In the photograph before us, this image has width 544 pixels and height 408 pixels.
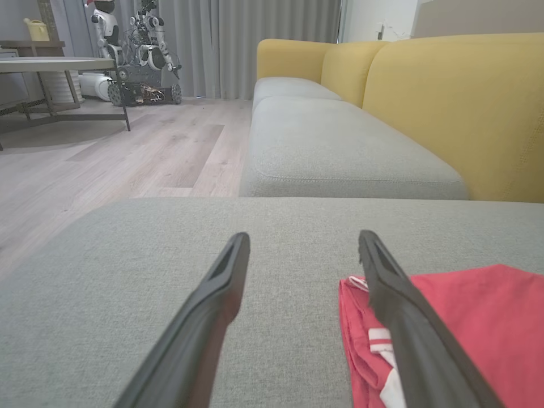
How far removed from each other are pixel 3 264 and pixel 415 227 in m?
1.101

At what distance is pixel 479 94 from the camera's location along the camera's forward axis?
0.671 metres

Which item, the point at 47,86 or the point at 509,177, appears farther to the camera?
the point at 47,86

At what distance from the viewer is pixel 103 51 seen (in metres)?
3.070

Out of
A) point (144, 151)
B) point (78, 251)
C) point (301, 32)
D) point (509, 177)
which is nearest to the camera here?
point (78, 251)

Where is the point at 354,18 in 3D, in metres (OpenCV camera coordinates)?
(0.795, -1.797, 2.638)

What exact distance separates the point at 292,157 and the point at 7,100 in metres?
2.377

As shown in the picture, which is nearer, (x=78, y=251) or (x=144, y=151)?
(x=78, y=251)

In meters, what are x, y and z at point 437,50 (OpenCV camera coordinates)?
(0.562, -0.524, 0.892)

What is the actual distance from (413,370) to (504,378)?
0.161 metres

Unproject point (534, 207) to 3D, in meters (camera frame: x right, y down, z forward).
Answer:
(0.461, 0.004, 0.430)

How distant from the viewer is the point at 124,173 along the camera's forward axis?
1441mm

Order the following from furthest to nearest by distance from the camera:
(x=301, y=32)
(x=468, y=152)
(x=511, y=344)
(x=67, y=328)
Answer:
(x=301, y=32) > (x=468, y=152) > (x=67, y=328) > (x=511, y=344)

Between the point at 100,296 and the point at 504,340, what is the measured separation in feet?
1.081

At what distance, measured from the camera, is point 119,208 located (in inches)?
16.67

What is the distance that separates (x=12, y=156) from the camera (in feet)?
5.262

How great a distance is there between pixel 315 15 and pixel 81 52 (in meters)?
2.649

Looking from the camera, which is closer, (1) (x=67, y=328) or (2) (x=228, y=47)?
(1) (x=67, y=328)

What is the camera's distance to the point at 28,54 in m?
2.217

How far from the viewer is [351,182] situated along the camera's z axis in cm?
61.6

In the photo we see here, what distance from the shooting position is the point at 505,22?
0.950 meters

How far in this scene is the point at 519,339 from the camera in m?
0.166

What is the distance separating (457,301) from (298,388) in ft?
0.445
